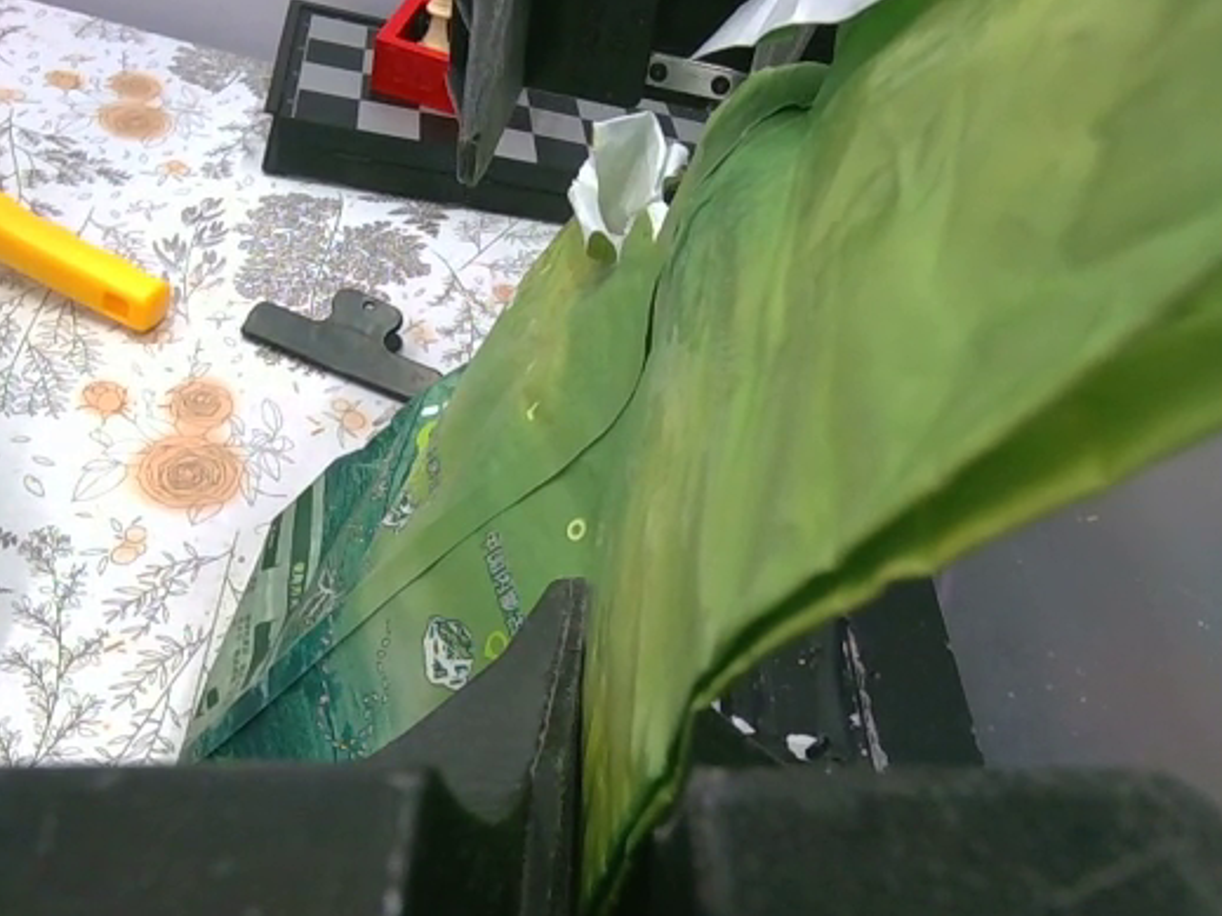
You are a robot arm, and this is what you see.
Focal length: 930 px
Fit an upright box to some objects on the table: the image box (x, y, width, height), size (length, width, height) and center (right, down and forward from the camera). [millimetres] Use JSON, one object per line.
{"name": "black clip", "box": [240, 290, 200, 113], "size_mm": [95, 38, 18], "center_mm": [-130, -59, 459]}

